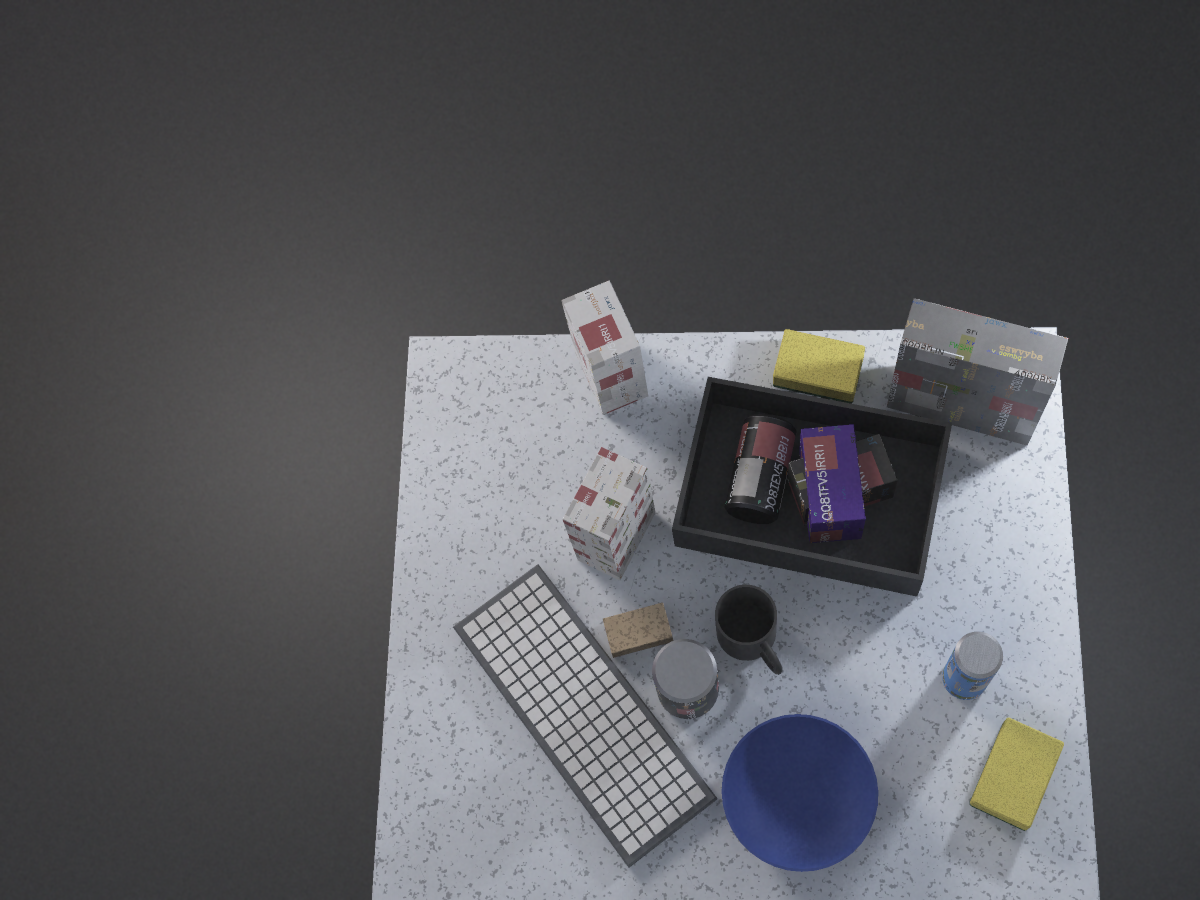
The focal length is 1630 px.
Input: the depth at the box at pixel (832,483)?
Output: approximately 1.94m
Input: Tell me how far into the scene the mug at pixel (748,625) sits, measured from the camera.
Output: approximately 1.97m
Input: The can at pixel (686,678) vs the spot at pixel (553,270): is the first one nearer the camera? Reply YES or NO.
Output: YES
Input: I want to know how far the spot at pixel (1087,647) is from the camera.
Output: approximately 2.76m
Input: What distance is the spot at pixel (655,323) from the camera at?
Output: approximately 3.02m
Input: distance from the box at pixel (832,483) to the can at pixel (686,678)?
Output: approximately 0.29m
